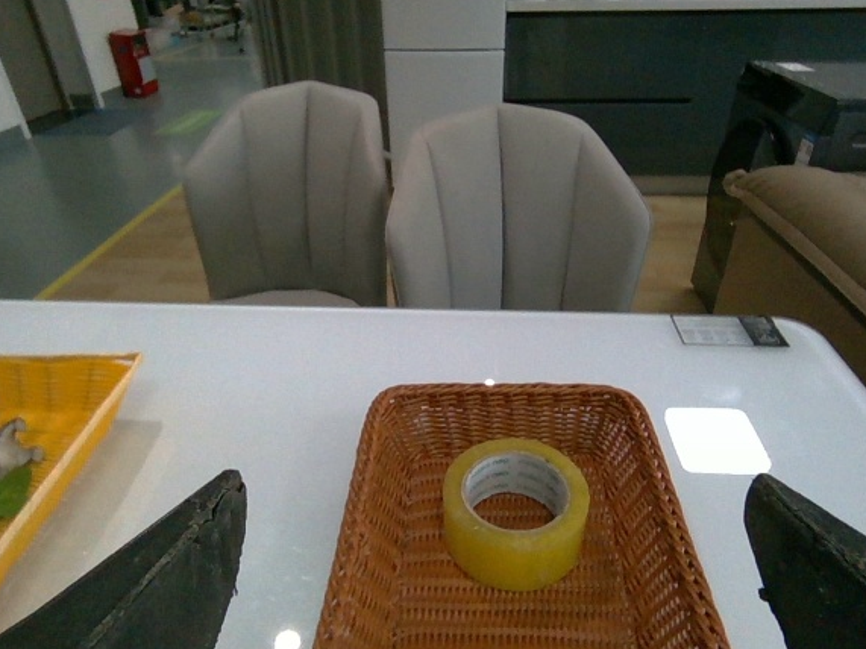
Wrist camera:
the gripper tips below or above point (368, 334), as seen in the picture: Below.
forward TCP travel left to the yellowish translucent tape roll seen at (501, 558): 22 cm.
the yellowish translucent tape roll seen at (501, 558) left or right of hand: Right.
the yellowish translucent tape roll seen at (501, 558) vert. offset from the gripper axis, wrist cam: Down 27 cm.
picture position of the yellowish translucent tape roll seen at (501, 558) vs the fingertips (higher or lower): Lower.
